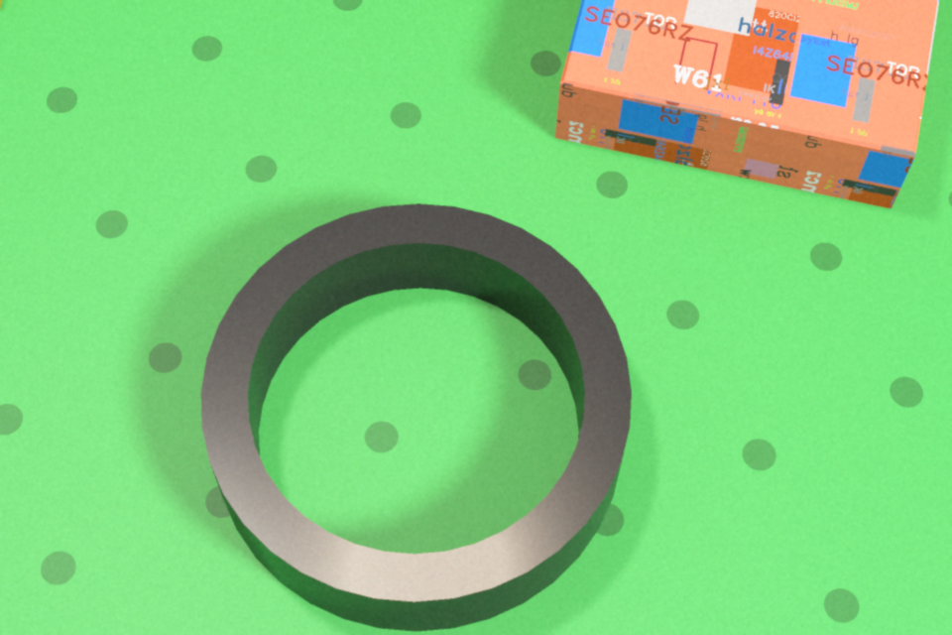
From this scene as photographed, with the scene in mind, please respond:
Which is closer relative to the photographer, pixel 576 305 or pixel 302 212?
pixel 576 305

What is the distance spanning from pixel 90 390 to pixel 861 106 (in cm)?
19.8

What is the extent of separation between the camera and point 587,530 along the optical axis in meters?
0.389

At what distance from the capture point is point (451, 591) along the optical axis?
0.374 m

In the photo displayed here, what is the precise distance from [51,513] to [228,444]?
0.050 metres

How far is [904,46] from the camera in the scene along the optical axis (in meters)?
0.431

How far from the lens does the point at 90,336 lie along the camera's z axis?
0.425 metres

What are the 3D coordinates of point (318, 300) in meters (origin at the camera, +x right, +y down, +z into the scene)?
(-0.038, -0.004, 0.418)

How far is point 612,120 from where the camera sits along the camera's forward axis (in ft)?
1.430

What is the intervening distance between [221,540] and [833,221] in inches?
6.74

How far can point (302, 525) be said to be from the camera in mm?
380

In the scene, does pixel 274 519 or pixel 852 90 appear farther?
pixel 852 90

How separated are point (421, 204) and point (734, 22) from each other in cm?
9.2

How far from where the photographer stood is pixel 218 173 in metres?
0.445

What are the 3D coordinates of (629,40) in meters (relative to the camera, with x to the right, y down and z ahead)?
(0.038, -0.068, 0.431)

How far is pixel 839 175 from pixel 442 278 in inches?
4.01

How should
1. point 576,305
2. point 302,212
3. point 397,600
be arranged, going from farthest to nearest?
point 302,212, point 576,305, point 397,600

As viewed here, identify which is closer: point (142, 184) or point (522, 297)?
point (522, 297)

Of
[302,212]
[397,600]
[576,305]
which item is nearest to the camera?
[397,600]

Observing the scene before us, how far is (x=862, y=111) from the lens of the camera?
42.3 centimetres

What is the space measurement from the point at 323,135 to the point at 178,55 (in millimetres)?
46

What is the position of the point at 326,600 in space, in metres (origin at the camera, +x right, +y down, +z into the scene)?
(-0.033, 0.063, 0.387)

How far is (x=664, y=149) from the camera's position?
1.450 feet
